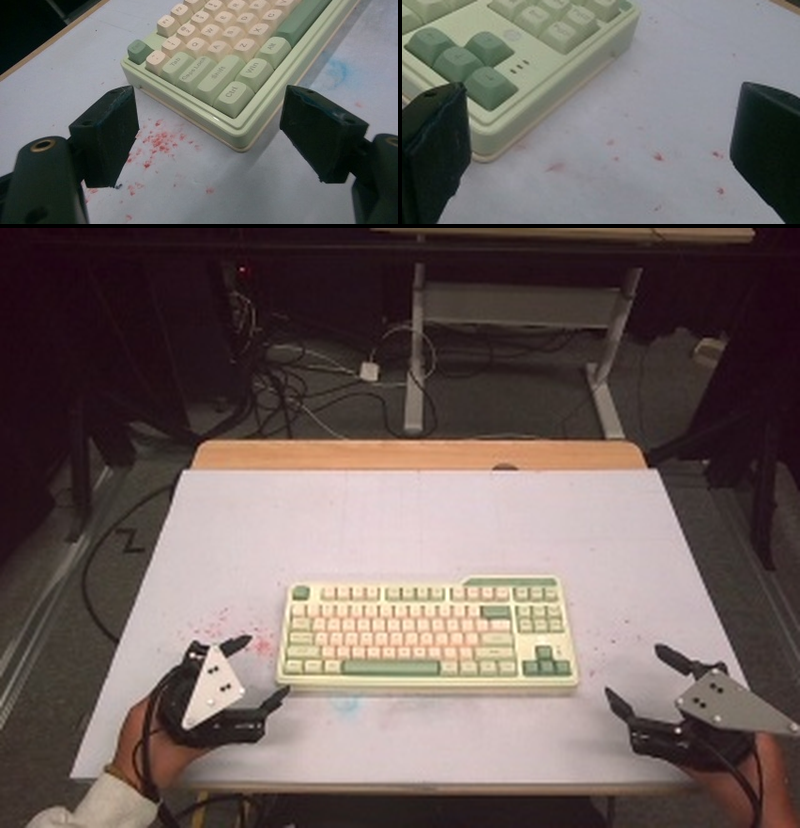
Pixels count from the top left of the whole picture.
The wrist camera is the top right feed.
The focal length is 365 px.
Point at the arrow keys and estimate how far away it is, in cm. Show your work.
Location: (461, 61)
Opposite edges: (443, 51), (468, 76)
Apparent size = √((468 − 443)² + (76 − 51)²) = 35 px
Real size ≈ 1.7 cm
Distance = focal length × real size / apparent size = 365 × 1.7 / 35 = 17.7 cm
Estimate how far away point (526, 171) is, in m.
0.170
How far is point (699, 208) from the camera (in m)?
0.182
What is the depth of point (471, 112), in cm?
15.8
